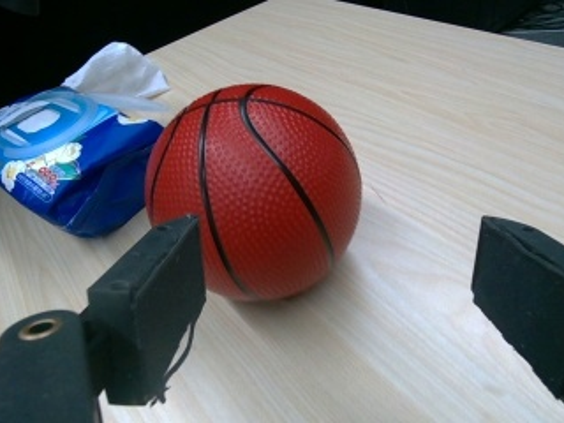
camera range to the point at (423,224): 270 millimeters
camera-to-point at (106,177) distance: 287 millimeters
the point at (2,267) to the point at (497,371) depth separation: 125 millimeters
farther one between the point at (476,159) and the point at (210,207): the point at (476,159)
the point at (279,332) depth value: 235 millimeters
